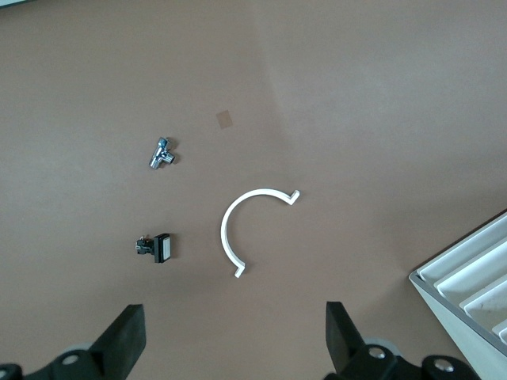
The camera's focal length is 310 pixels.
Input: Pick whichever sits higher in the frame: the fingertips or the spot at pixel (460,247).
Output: In the frame, the spot at pixel (460,247) appears higher than the fingertips.
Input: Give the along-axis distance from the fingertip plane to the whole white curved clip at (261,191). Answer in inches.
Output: Roughly 16.2 in ahead of the tips.
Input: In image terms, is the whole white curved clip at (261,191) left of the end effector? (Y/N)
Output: N
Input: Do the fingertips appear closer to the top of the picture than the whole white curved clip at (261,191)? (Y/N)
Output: N.
